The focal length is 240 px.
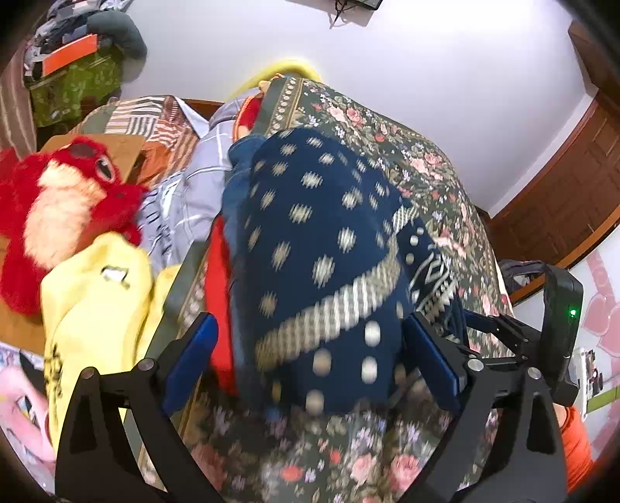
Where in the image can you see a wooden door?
(562, 201)

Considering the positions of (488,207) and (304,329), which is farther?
(488,207)

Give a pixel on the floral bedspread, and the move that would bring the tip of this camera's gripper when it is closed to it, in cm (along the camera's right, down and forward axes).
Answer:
[426, 181], offset (28.2, -19.9, 38.4)

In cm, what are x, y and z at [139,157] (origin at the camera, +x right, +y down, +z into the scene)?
(-42.8, -22.8, 45.1)

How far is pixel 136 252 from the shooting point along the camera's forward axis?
240 millimetres

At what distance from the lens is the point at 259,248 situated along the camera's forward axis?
132mm

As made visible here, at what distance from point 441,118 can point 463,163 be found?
0.466 m

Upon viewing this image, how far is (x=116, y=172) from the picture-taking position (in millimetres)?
287

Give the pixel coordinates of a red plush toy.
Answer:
(61, 209)

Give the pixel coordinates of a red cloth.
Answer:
(218, 309)

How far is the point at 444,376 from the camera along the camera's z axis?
0.068 m

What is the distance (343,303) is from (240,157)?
248 millimetres

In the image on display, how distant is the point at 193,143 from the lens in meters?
0.530

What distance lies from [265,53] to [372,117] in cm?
76.5

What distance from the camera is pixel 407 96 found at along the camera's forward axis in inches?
41.68

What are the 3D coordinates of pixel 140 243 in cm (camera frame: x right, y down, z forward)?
(-24.7, -0.7, 28.2)

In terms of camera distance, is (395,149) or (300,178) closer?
(300,178)

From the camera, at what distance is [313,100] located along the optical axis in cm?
44.0

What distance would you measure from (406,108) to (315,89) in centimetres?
97.3

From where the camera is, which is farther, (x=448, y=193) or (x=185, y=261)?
(x=448, y=193)

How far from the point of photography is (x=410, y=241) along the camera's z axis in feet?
0.663

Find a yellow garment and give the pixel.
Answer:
[93,301]
